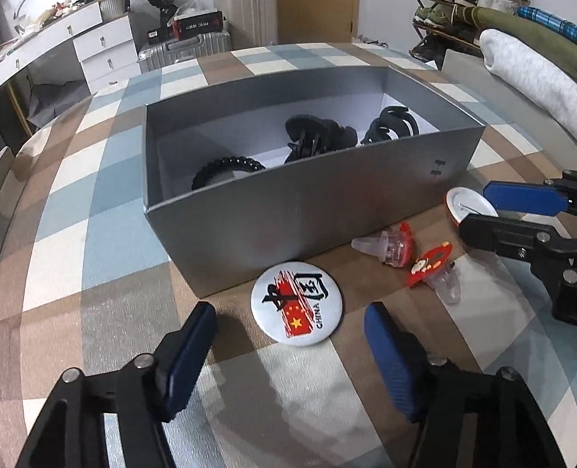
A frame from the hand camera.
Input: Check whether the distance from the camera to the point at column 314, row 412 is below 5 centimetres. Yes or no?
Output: no
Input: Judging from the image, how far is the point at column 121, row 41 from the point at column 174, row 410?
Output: 1653 millimetres
